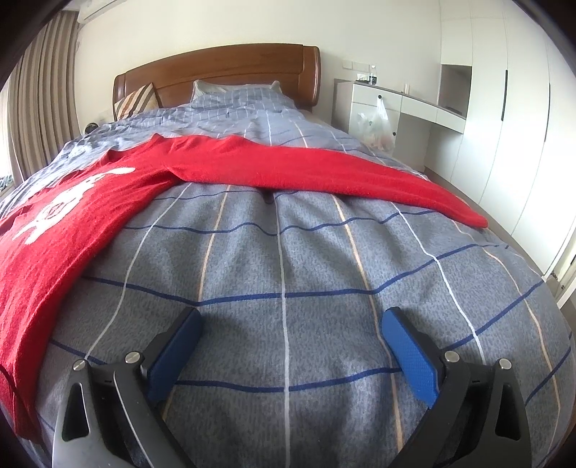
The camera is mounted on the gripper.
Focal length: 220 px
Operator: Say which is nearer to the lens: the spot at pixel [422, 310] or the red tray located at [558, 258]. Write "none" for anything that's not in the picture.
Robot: none
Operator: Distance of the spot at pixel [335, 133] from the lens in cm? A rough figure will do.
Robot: about 31 cm
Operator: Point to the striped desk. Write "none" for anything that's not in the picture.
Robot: none
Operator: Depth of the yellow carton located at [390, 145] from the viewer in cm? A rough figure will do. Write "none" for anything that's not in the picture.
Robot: none
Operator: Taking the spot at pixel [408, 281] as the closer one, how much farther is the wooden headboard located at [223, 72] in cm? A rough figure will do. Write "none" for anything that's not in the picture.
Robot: about 112 cm
